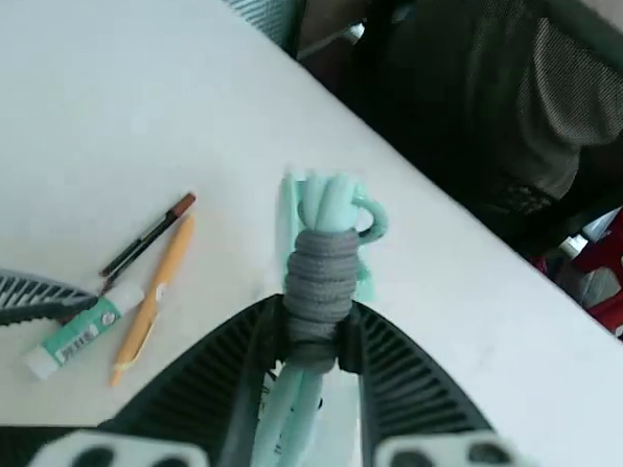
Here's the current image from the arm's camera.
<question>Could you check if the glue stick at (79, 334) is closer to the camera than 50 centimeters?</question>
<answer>yes</answer>
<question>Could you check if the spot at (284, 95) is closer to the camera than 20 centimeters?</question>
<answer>no</answer>
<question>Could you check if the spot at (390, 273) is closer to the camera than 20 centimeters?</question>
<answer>no</answer>
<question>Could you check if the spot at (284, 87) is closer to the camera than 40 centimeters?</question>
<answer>no</answer>
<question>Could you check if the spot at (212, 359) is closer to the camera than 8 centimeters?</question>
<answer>no</answer>
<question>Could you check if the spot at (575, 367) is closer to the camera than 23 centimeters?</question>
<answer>no</answer>
